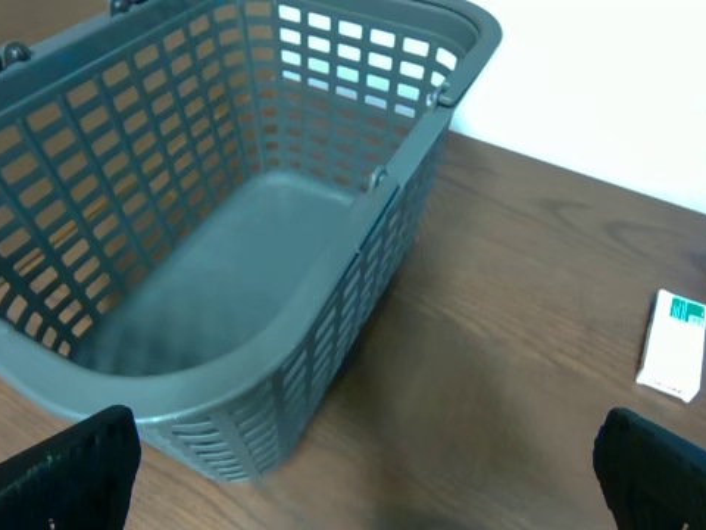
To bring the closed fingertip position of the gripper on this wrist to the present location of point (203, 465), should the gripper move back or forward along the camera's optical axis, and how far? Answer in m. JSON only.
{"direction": "forward", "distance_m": 0.239}

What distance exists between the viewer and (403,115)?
1.637 ft

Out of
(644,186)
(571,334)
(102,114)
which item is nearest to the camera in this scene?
(102,114)

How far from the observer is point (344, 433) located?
450 millimetres

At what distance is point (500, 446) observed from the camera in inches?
17.48

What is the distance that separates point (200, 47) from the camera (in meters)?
0.47

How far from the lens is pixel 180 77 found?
462 mm

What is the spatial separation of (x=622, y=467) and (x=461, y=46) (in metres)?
0.41

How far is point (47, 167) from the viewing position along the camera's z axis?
0.37 m

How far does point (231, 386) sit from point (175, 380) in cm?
2.1

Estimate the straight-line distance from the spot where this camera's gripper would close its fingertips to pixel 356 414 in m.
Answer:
0.38

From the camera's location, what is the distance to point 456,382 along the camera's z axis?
1.593 ft

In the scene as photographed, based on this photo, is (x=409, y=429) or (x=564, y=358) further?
(x=564, y=358)

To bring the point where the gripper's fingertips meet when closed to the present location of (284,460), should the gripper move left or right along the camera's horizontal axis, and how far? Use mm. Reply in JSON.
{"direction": "left", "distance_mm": 61}

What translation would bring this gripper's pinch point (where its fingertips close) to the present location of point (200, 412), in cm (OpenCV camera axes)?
(-5.7, 2.0, 8.0)

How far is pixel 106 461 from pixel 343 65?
47.9cm

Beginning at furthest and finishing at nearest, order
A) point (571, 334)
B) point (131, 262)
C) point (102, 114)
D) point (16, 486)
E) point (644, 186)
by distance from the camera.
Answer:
point (644, 186)
point (571, 334)
point (131, 262)
point (102, 114)
point (16, 486)

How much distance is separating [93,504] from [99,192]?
39.4 centimetres

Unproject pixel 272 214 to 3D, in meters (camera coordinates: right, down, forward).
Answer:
(-0.098, -0.063, 0.593)

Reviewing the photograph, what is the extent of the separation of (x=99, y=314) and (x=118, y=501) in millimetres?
424

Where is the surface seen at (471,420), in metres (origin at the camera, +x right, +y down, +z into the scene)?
(0.115, 0.151, 0.460)

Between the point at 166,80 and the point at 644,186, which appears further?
the point at 644,186

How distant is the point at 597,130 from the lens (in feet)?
2.15

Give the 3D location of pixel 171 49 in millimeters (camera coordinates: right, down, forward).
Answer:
(-168, -199, 443)

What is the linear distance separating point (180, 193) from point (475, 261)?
0.35m

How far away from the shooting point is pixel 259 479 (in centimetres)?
41.3

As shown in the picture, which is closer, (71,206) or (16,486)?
(16,486)
